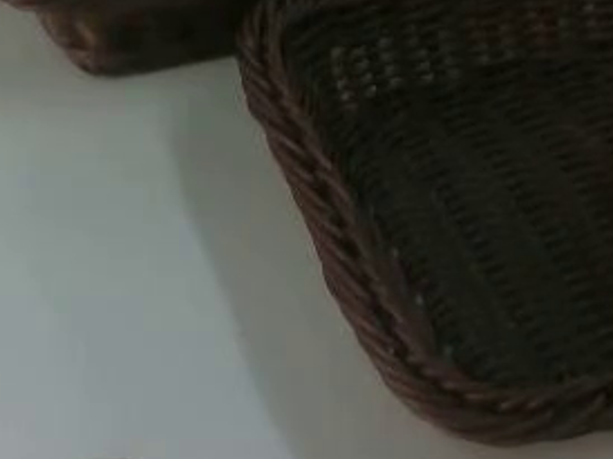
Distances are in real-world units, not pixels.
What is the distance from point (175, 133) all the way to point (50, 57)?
6.6cm

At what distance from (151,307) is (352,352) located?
0.234 ft

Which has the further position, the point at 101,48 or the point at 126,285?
the point at 101,48

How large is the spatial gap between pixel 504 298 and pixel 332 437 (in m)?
0.08

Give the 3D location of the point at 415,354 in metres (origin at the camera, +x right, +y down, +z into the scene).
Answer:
(0.031, 0.036, 0.399)

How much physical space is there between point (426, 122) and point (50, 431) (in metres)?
0.18

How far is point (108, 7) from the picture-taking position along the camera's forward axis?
1.567 feet

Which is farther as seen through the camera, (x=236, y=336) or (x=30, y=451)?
(x=236, y=336)

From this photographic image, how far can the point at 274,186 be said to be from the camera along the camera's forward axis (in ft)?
1.69

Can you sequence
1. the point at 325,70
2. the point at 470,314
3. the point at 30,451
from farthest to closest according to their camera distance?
1. the point at 325,70
2. the point at 470,314
3. the point at 30,451

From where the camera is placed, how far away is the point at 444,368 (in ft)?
1.30

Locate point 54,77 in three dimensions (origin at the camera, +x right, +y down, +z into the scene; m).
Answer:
(-0.101, -0.061, 0.542)

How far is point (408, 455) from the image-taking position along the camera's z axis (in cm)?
45.0

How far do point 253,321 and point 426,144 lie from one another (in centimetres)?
9.7

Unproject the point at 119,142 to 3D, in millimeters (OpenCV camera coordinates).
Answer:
(-72, -34, 523)

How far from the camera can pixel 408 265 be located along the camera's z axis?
48.1 centimetres

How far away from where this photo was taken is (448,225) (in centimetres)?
49.3

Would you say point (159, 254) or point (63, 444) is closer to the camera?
point (63, 444)

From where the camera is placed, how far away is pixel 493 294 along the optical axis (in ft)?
1.56

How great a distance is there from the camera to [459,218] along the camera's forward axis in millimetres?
495

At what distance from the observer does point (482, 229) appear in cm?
49.3

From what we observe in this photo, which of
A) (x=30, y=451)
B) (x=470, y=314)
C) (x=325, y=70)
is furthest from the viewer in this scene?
(x=325, y=70)

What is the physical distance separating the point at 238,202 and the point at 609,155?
0.14 m
